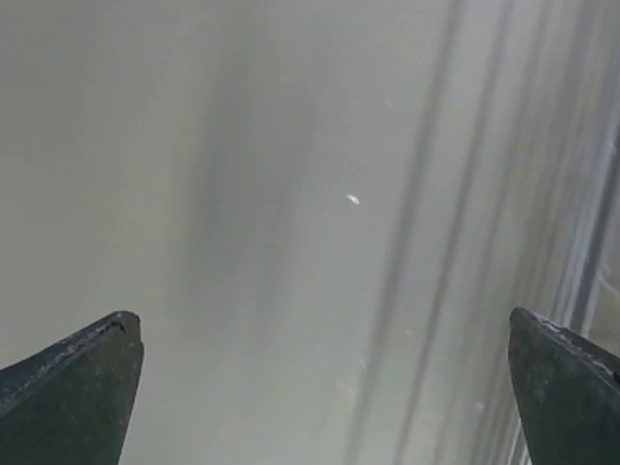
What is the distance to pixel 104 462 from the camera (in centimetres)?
12.6

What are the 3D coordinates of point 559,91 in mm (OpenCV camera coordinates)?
(120, -68, 304)

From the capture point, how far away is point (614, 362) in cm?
10.6

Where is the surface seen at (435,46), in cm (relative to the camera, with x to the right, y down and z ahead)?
(6.1, -9.0, 30.5)

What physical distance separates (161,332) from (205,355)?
24 mm

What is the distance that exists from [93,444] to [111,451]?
0.034 feet

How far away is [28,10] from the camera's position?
0.313 meters

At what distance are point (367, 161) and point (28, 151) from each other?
0.548 ft

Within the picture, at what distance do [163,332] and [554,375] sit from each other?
0.753ft

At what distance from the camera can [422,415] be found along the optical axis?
30.8 cm

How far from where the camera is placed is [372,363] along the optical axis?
30.9cm

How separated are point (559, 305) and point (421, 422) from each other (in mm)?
88

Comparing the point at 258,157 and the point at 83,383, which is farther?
the point at 258,157

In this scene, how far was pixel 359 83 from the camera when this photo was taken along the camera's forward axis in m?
0.307

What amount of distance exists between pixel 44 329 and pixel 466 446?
0.217 meters

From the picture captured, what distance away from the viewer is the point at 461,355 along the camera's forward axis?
0.307 meters

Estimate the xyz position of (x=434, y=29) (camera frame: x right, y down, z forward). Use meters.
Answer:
(0.060, -0.097, 0.305)

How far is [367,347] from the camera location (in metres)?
0.309

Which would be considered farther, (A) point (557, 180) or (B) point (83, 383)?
(A) point (557, 180)

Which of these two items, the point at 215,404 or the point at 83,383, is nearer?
the point at 83,383

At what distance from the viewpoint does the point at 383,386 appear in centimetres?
30.9
